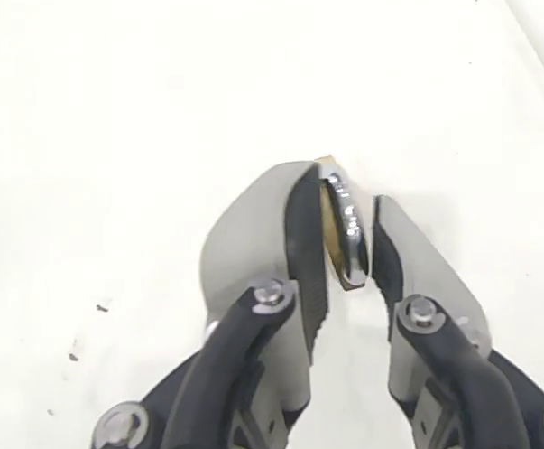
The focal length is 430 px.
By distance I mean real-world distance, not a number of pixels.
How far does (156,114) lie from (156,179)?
0.026 metres

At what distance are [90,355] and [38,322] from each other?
25 millimetres

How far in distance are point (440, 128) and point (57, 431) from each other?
0.198 metres

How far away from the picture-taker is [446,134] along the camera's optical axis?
0.158 metres

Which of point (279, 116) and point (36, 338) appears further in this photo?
point (36, 338)

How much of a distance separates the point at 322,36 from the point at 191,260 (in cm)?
10.2

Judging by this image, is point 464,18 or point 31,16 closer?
point 464,18

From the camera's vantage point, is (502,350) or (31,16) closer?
(502,350)

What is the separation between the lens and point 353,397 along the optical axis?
170mm

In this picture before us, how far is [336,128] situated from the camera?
167 millimetres

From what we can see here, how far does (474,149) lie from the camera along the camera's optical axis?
0.157 m

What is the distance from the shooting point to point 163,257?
0.595 feet

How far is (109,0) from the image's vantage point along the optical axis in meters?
0.182

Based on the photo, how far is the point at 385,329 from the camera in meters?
0.166

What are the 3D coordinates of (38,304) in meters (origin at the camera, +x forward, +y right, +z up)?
(0.192, -0.093, -0.032)

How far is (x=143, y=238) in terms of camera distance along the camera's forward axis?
0.599ft

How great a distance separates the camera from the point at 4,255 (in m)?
0.194

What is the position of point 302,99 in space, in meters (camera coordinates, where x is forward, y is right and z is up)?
(0.169, 0.012, 0.049)

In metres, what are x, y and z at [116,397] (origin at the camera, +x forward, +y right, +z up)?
(0.188, -0.062, -0.070)

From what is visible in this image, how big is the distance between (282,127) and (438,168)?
6.3 centimetres

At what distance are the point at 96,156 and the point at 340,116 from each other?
99 mm
